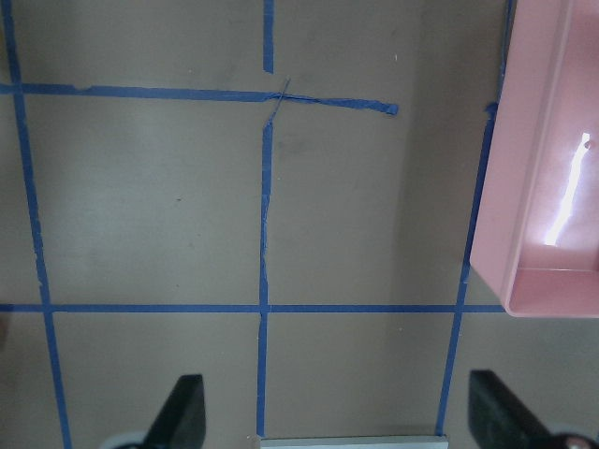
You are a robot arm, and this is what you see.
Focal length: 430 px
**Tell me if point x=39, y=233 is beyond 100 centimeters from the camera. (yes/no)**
No.

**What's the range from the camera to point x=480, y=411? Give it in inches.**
5.3 inches.

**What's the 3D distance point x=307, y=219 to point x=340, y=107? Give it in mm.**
124 millimeters.

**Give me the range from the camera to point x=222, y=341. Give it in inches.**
20.3 inches.

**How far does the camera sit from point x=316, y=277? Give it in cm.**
50.1 centimeters.

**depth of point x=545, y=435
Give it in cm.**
11.0 centimeters.

